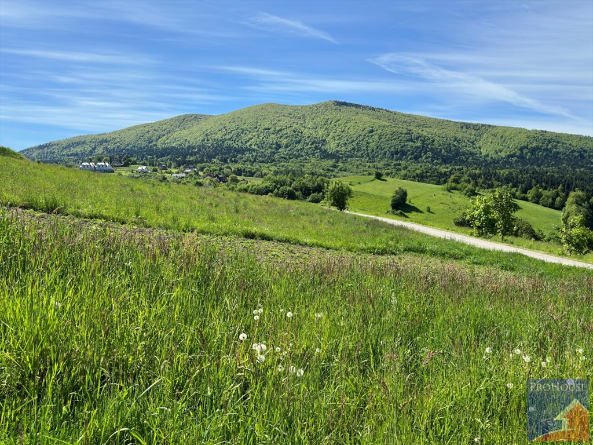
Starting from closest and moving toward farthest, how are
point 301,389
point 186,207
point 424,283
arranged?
point 301,389 → point 424,283 → point 186,207

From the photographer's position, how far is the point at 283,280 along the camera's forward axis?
5465mm

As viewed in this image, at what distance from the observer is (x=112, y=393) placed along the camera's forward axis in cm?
246

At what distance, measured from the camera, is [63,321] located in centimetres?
295

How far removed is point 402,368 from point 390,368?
0.11 m

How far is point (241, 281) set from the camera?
4965 mm

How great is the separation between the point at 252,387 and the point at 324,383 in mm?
725

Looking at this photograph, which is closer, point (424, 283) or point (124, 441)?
point (124, 441)

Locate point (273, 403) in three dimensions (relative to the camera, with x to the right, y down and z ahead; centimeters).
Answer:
(-16, 125, 254)

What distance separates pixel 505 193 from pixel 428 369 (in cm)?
4860

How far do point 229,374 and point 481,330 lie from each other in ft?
11.6

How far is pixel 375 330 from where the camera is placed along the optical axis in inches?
160

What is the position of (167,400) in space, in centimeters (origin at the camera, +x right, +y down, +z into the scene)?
(-86, 118, 245)

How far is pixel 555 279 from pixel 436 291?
27.8 ft

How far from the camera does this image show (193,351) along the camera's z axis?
3.15m

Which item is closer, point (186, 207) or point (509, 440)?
point (509, 440)

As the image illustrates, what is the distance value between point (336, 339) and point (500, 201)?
1903 inches

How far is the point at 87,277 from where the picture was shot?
4.17 metres

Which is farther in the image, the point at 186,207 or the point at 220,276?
the point at 186,207

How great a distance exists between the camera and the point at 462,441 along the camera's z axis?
262cm

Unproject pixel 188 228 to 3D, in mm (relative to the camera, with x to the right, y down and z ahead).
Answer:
(-3859, 217, 13156)

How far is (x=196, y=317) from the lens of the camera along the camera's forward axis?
12.2 feet

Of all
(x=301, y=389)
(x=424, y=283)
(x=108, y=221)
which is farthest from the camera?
(x=108, y=221)
